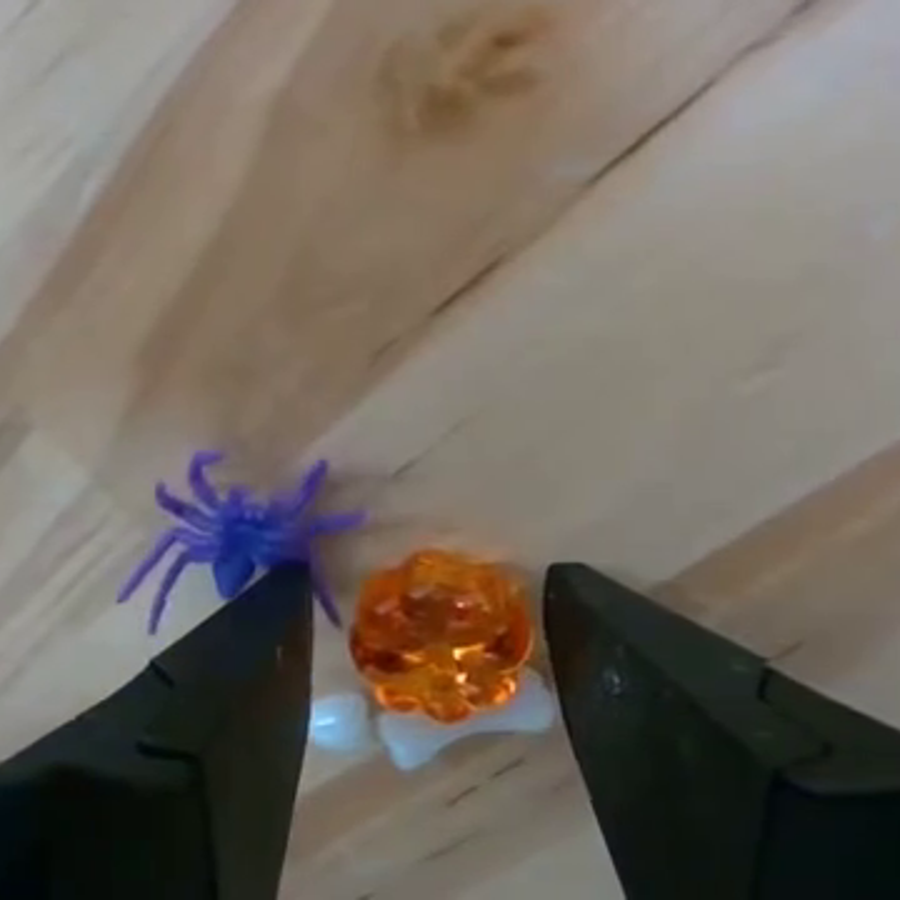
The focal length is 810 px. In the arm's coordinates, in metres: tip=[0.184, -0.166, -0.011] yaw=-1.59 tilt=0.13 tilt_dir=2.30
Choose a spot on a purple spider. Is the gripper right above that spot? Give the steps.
Purple spider: pixel (226, 536)
Where the gripper would land: (437, 598)
Gap right in the image ≈ -0.030 m
Gap up in the image ≈ 0.006 m
Image right, in the arm's axes = (cos(yaw), sin(yaw)) = (cos(-1.59), sin(-1.59)) = (-0.019, -1.000)
Image up, in the arm's axes = (-sin(yaw), cos(yaw)) = (1.000, -0.019)
Move = gap right * image right + gap up * image up = -0.030 * (-0.019, -1.000) + 0.006 * (1.000, -0.019) = (0.007, 0.030) m
Goal = tip + move = (0.184, -0.166) + (0.007, 0.030) = (0.191, -0.136) m
Distance to move = sqrt(0.007^2 + 0.030^2) = 0.031 m
Lined up (within 0.02 m)? 0.031 >= 0.02, so no
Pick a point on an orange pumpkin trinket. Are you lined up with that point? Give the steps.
Orange pumpkin trinket: pixel (438, 633)
Where the gripper would land: (437, 598)
Gap right in the image ≈ 0.000 m
Gap up in the image ≈ -0.004 m
Image right, in the arm's axes = (cos(yaw), sin(yaw)) = (cos(-1.59), sin(-1.59)) = (-0.019, -1.000)
Image up, in the arm's axes = (-sin(yaw), cos(yaw)) = (1.000, -0.019)
Move = gap right * image right + gap up * image up = 0.000 * (-0.019, -1.000) + (-0.004) * (1.000, -0.019) = (-0.004, 0.000) m
Goal = tip + move = (0.184, -0.166) + (-0.004, 0.000) = (0.180, -0.166) m
Distance to move = sqrt((-0.004)^2 + 0.000^2) = 0.004 m
Lined up (within 0.02 m)? 0.004 < 0.02, so yes
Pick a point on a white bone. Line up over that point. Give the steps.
White bone: pixel (416, 728)
Where the gripper would land: (437, 598)
Gap right in the image ≈ -0.003 m
Gap up in the image ≈ -0.023 m
Image right, in the arm's axes = (cos(yaw), sin(yaw)) = (cos(-1.59), sin(-1.59)) = (-0.019, -1.000)
Image up, in the arm's axes = (-sin(yaw), cos(yaw)) = (1.000, -0.019)
Move = gap right * image right + gap up * image up = -0.003 * (-0.019, -1.000) + (-0.023) * (1.000, -0.019) = (-0.023, 0.003) m
Goal = tip + move = (0.184, -0.166) + (-0.023, 0.003) = (0.161, -0.163) m
Distance to move = sqrt((-0.023)^2 + 0.003^2) = 0.023 m
Lined up before moving (within 0.02 m)? 0.023 >= 0.02, so no
